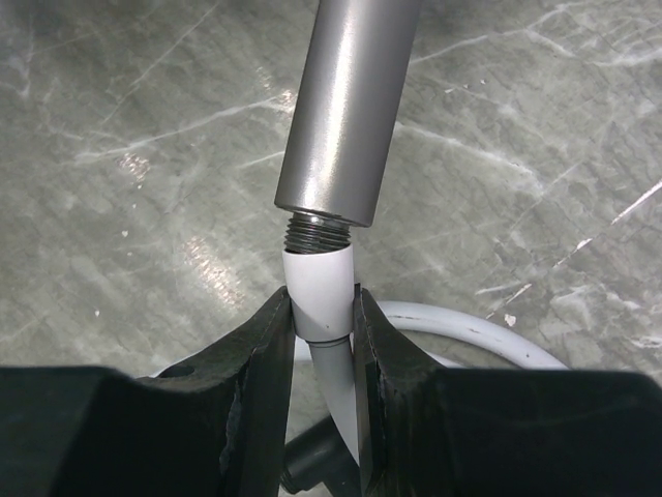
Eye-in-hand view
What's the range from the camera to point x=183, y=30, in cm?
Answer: Approximately 21.9 centimetres.
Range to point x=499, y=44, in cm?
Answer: Roughly 21.9 centimetres.
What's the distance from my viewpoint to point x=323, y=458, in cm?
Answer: Close to 19.1 centimetres.
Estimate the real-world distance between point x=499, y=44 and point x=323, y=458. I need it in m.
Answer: 0.232 metres or so.
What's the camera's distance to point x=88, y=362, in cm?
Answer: Its depth is about 21.4 centimetres.
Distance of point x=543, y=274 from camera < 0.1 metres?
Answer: nope
